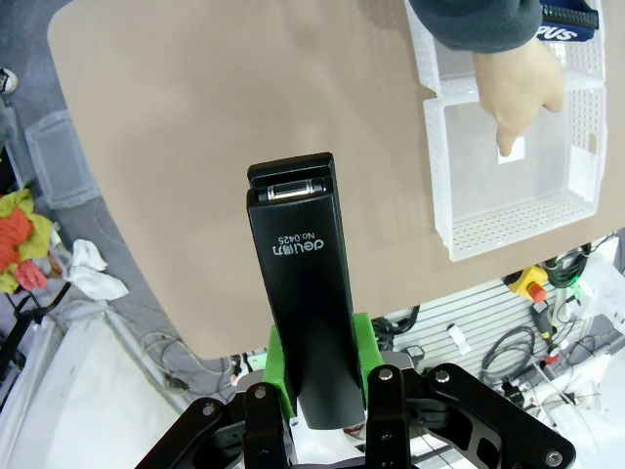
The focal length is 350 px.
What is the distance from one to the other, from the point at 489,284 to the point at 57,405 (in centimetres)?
156.9

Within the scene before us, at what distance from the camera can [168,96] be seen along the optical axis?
37.1cm

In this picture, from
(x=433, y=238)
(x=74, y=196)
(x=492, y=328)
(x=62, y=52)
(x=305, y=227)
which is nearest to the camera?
(x=305, y=227)

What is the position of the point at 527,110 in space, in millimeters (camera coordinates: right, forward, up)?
(192, 265, 117)

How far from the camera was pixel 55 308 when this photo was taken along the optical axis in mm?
1509

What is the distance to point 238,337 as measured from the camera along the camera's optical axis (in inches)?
22.31

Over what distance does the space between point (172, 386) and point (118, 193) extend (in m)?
1.80

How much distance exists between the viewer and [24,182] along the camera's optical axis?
1190 mm

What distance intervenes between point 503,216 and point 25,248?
158.9cm

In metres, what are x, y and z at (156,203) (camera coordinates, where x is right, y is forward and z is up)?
(-0.209, 0.436, 0.048)

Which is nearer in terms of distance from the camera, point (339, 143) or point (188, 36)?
point (188, 36)

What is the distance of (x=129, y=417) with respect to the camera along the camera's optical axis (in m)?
1.43

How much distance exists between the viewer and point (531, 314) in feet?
2.68

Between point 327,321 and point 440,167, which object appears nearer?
point 327,321

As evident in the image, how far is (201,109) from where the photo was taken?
38.6 cm

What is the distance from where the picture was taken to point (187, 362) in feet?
5.83

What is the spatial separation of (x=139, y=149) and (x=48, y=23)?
1136 mm
